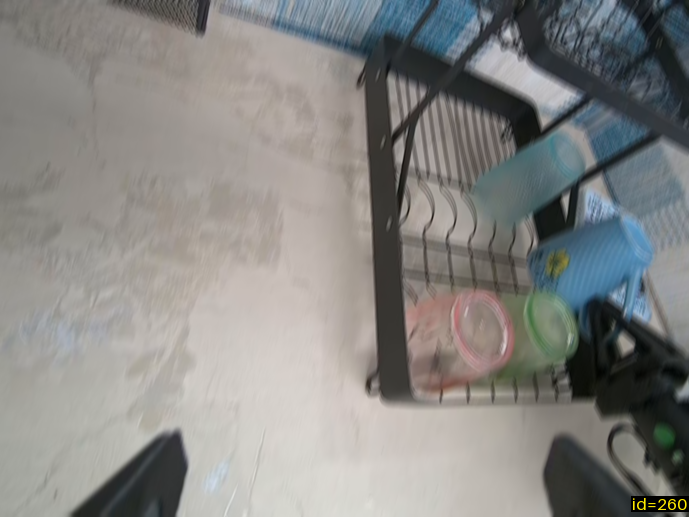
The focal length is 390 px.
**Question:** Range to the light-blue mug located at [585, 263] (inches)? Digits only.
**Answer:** 16.6

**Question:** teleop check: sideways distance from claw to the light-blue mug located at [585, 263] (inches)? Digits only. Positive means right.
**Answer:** 9.2

